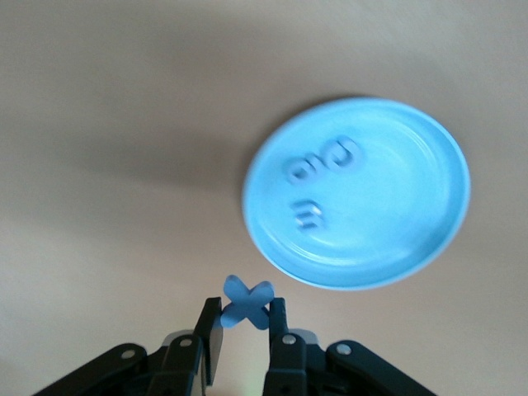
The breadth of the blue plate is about 19.6 centimetres.
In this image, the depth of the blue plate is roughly 30.4 centimetres.
